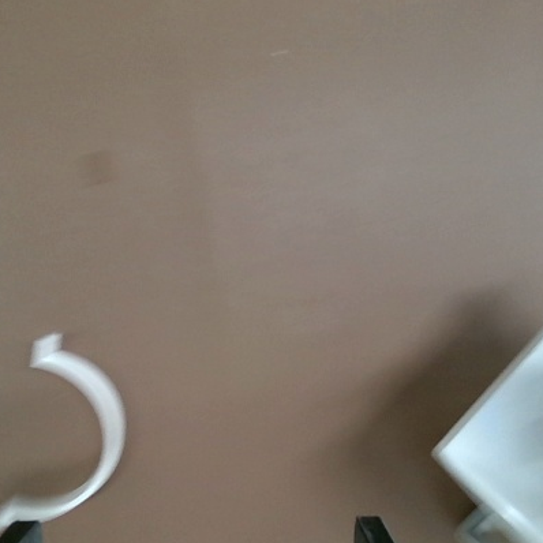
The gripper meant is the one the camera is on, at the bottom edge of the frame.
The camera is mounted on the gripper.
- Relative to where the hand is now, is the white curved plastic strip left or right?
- Left
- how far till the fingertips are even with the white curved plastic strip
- ~13.9 in
